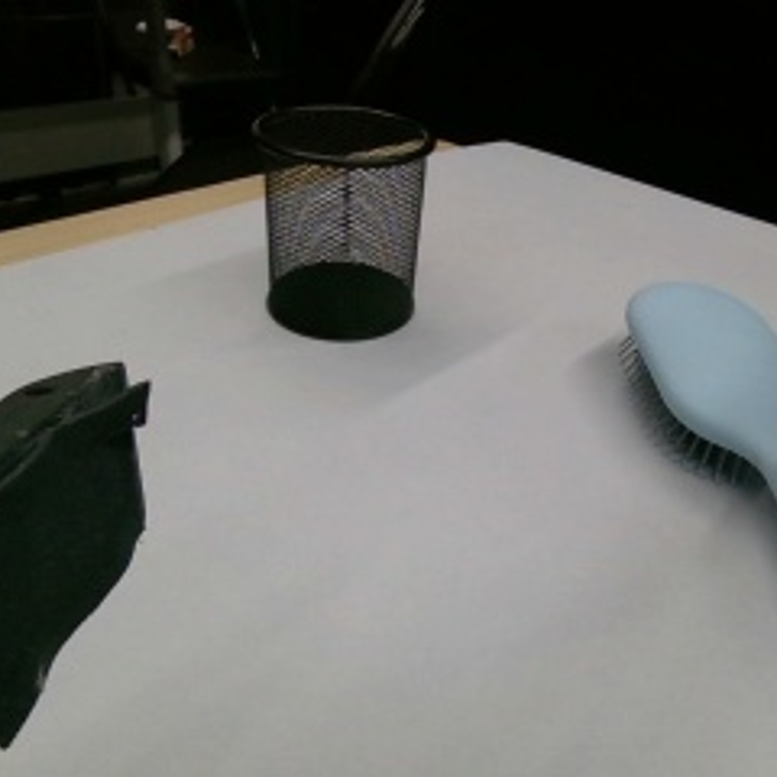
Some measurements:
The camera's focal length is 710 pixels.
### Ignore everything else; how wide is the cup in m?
0.076m

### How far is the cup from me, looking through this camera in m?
0.333m

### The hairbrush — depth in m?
0.295m

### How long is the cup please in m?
0.125m

